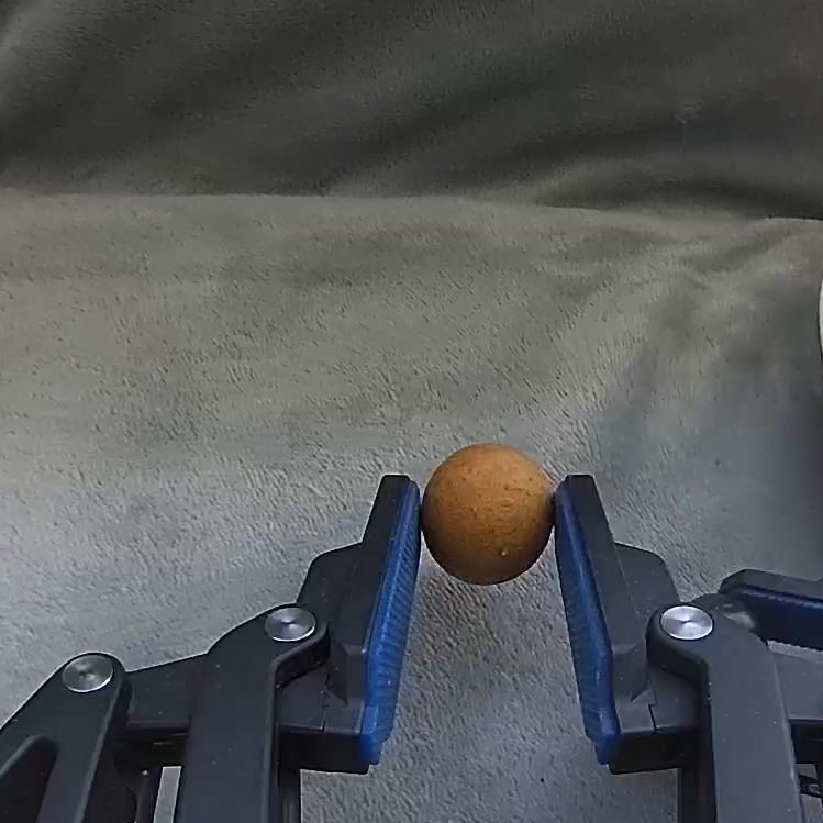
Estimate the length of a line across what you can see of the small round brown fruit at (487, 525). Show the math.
Physical span ≈ 2.6 cm
Endpoints: (487, 444), (487, 585)
Apparent span = 585 − 444 = 141 px
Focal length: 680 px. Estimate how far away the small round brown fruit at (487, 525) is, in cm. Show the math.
Distance = focal length × physical span ÷ apparent span = 680 × 2.6 ÷ 141 = 12.5 cm
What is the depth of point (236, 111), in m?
0.208
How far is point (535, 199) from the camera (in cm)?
25.9
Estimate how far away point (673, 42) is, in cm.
22.8
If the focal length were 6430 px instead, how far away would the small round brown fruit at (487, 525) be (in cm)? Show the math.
Distance = focal length × physical span ÷ apparent span = 6430 × 2.6 ÷ 141 = 118.6 cm
